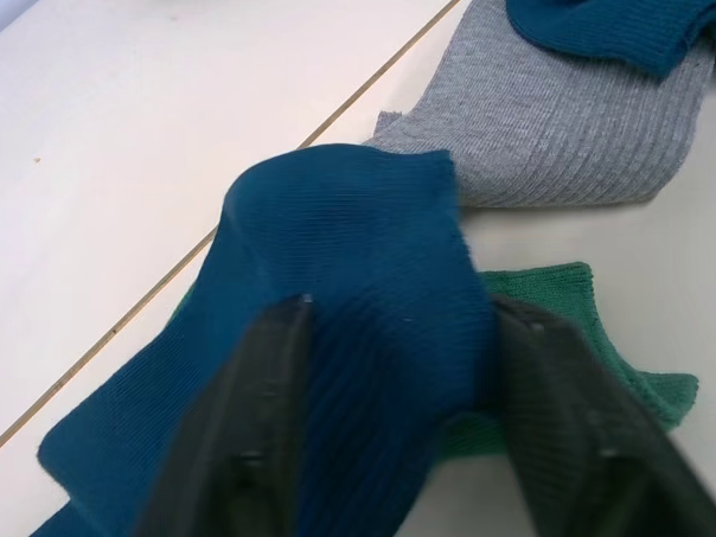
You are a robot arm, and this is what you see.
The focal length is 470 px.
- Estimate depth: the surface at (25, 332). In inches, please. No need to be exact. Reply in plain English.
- The depth is 8 inches.
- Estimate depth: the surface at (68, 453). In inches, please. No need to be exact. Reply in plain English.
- The depth is 4 inches.
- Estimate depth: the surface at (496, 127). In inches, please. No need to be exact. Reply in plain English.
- The depth is 6 inches.
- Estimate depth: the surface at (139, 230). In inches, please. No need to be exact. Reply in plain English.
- The depth is 8 inches.
